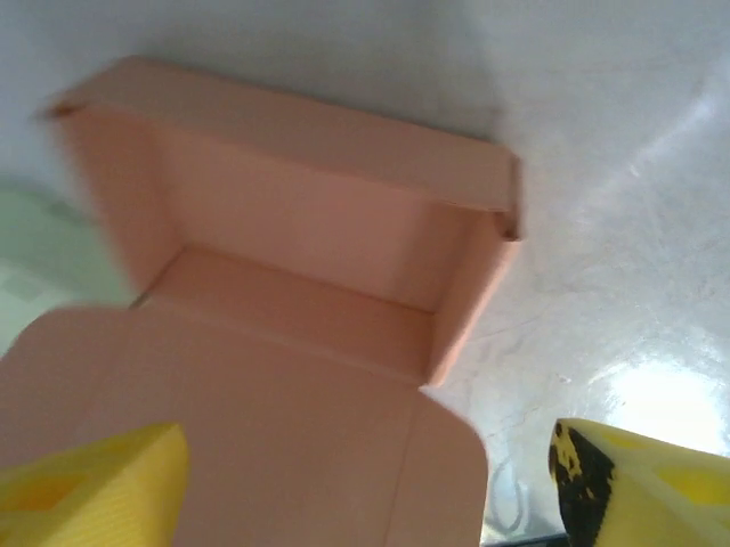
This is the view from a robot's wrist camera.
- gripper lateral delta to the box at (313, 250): 2.5 centimeters to the left
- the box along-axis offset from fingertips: 13.3 centimeters
